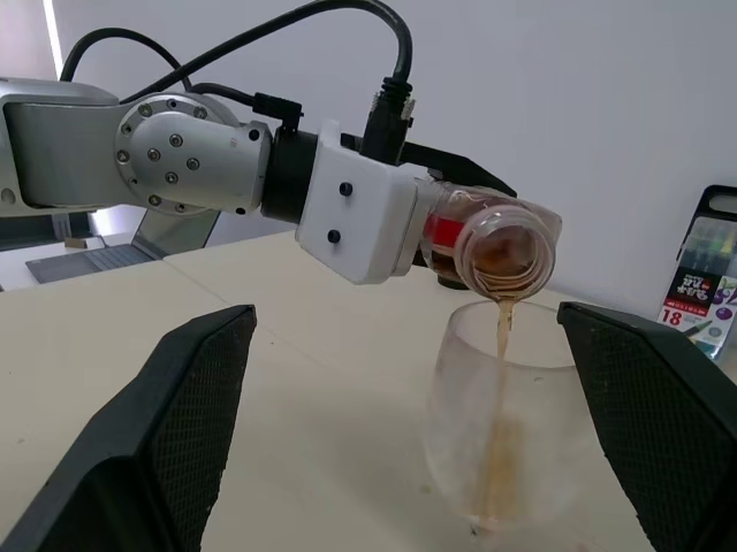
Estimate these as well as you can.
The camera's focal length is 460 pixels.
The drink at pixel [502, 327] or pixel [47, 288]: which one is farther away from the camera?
Pixel [47, 288]
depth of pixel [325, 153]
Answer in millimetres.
Approx. 199 millimetres
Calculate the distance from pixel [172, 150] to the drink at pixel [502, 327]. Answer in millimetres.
Approx. 172 millimetres
